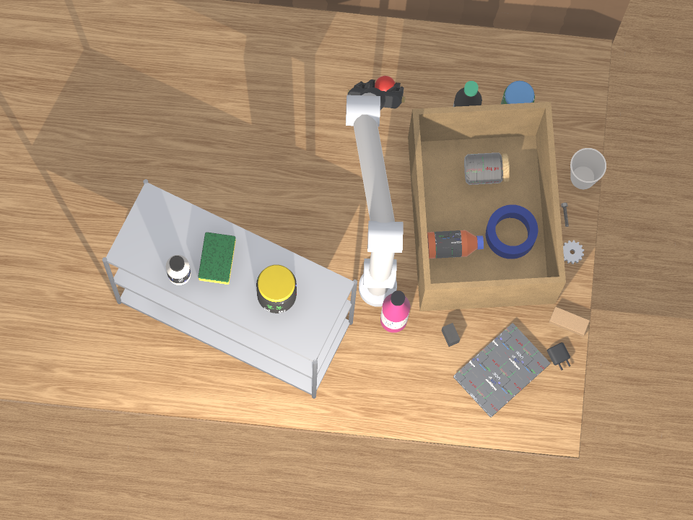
(1) At what distance from the camera does the jar at pixel (486, 168) appear, in m? Format: JSON
Solution: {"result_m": 5.28}
(2) Give the depth of the plug at pixel (559, 354) relative to the camera. [m] Format: JSON
Solution: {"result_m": 5.24}
(3) depth of the surface at (437, 342)
[m] Format: JSON
Solution: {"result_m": 5.26}
(4) The cup at pixel (587, 167) is less than 2 meters from camera, true? Format: JSON
Solution: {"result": false}
(5) Estimate how far from the lens the surface at (572, 318) is. [m] Format: JSON
Solution: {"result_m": 5.26}
(6) How far does the surface at (412, 500) lie from the point of view of this shot, in m? Format: JSON
Solution: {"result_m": 6.03}
(7) Please estimate how far the plug at pixel (559, 354) lies from the jar at pixel (486, 168). [m] Format: JSON
Solution: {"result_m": 0.44}
(8) How far into the scene is the surface at (538, 339), counting from the camera, in m? Format: JSON
Solution: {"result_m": 5.27}
